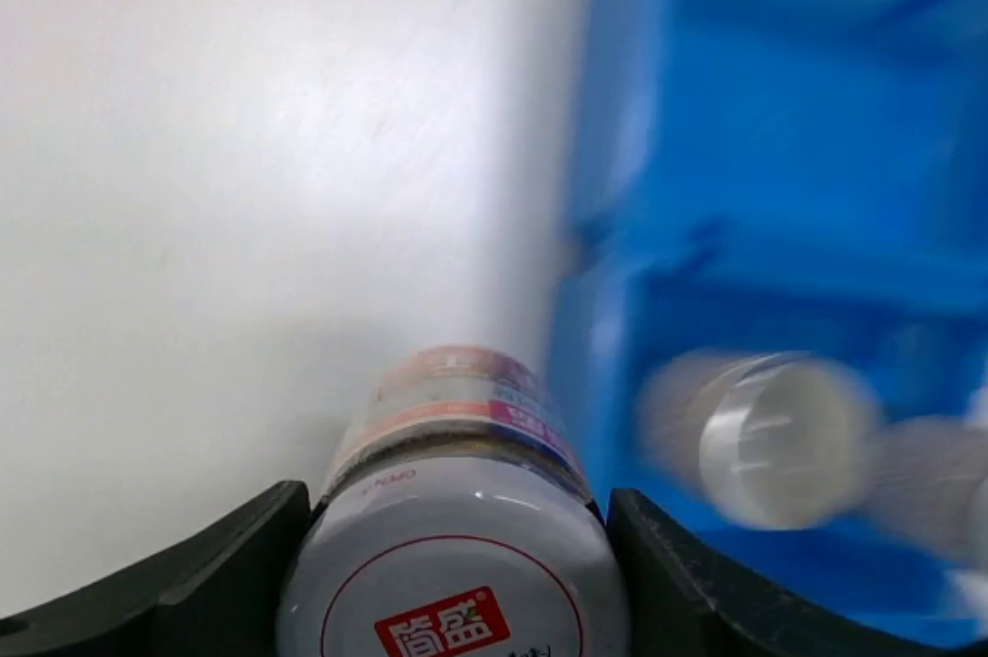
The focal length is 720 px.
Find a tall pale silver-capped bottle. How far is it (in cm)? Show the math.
Location: (451, 634)
Opposite edges: (318, 514), (627, 631)
Size in pixels = sqrt((627 - 318)^2 + (631 - 514)^2) = 330 px
Actual size: about 5.5 cm
Distance = focal length * actual size / size in pixels = 720 * 5.5 / 330 = 12.0 cm
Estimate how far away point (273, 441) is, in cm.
35.5
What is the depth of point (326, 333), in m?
0.35
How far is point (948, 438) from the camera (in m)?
0.29
